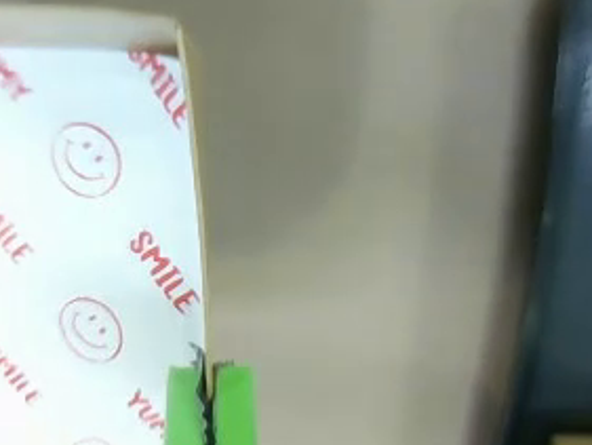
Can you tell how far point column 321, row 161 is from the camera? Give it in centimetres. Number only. 30.5
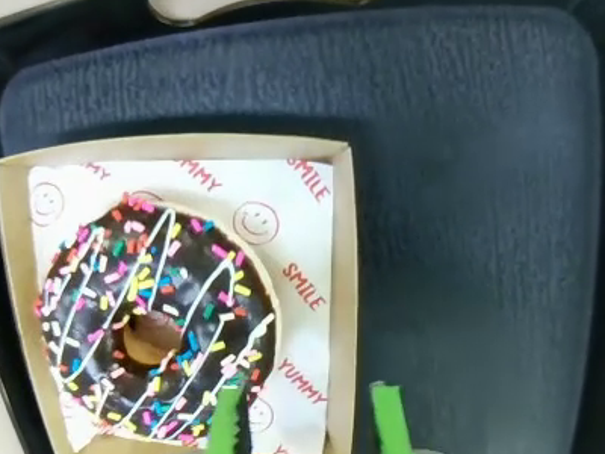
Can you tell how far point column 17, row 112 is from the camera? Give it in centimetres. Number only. 20.9
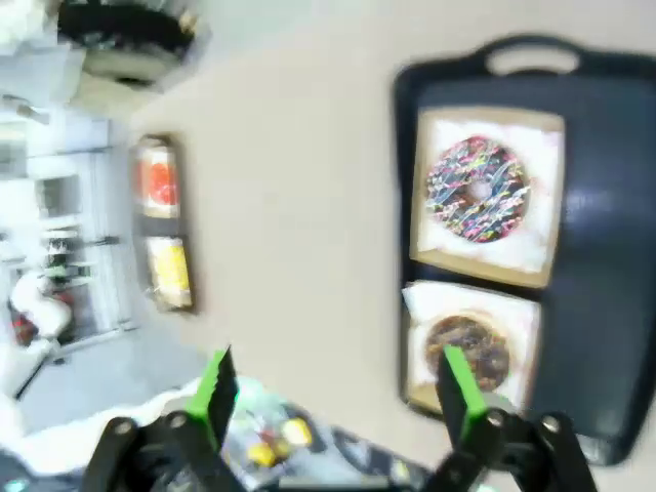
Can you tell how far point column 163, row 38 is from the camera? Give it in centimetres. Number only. 186.7
